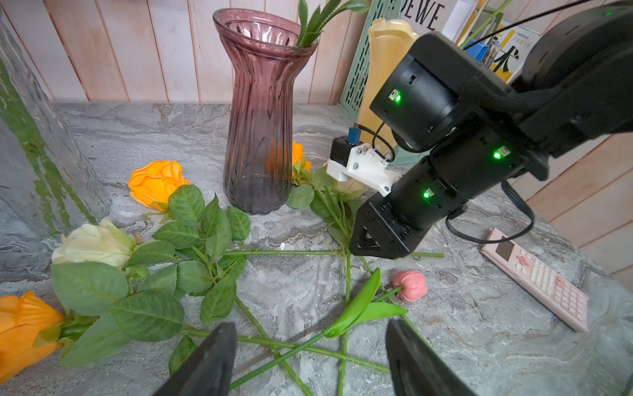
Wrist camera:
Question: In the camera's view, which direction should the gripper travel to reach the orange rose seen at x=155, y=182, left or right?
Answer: left

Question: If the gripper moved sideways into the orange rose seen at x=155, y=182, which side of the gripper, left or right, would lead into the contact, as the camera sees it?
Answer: left

